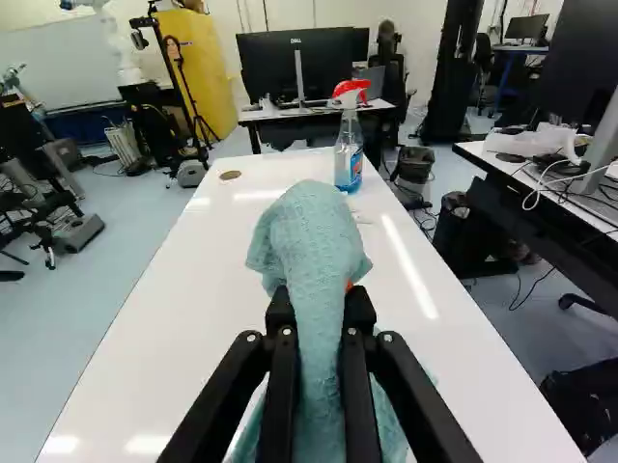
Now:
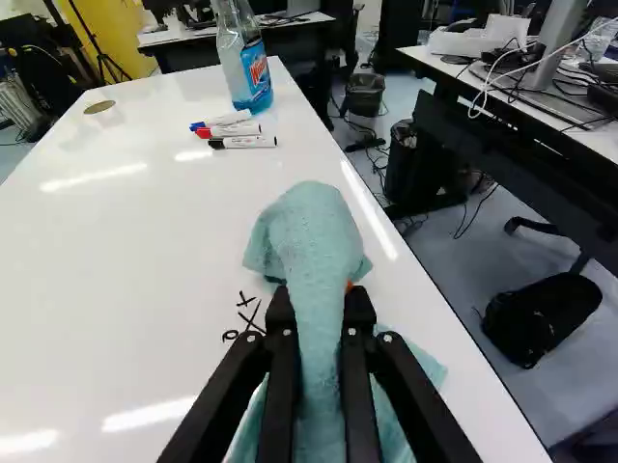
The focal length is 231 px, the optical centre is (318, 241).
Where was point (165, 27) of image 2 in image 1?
[260, 107]
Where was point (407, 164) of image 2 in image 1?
[456, 231]
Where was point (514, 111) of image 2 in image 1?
[564, 210]
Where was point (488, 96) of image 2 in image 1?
[540, 195]
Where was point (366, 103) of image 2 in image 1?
[416, 172]
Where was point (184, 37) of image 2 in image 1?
[274, 115]
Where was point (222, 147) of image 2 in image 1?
hidden
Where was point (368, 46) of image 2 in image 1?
[415, 119]
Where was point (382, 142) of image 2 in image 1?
[429, 205]
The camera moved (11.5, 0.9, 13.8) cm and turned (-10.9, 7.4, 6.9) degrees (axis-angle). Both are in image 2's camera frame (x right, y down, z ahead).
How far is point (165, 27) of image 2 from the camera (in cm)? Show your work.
Match in image 1: (260, 107)
Lens distortion: too large to triangulate
Depth ≈ 133.0 cm
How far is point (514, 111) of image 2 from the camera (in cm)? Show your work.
Match in image 1: (564, 210)
Lens distortion: too large to triangulate
Depth ≈ 45.5 cm
